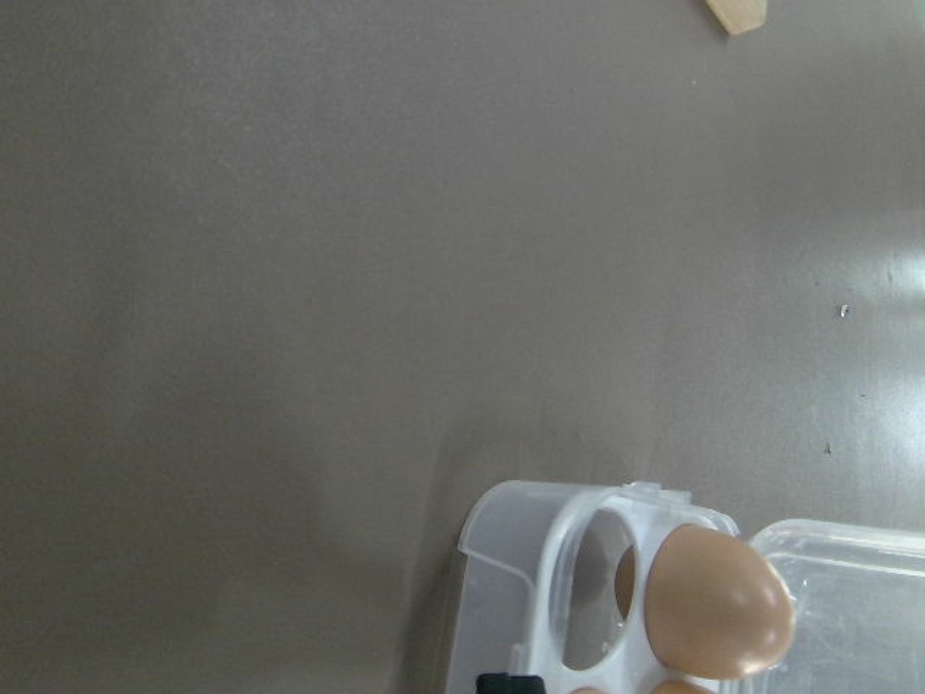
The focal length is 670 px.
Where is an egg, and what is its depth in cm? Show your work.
Location: (717, 607)
Endpoints: (645, 589), (793, 622)
Size in the image = √((793 − 645)² + (622 − 589)²) = 152 px
True size ≈ 4.1 cm
Distance = focal length × true size / size in the image = 670 × 4.1 / 152 = 18.1 cm
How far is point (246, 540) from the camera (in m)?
0.144
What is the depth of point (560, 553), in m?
0.167
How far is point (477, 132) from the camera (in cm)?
19.7
